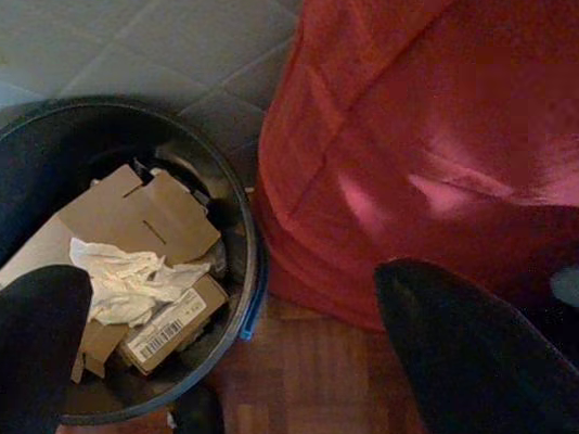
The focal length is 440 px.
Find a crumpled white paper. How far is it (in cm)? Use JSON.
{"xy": [130, 280], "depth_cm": 48.8}
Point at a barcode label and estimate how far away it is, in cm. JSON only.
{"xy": [167, 330], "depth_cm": 46.4}
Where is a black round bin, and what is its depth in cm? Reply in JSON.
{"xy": [91, 255], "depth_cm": 48.8}
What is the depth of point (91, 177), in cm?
50.8
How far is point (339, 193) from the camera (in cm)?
27.3
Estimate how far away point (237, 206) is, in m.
0.40
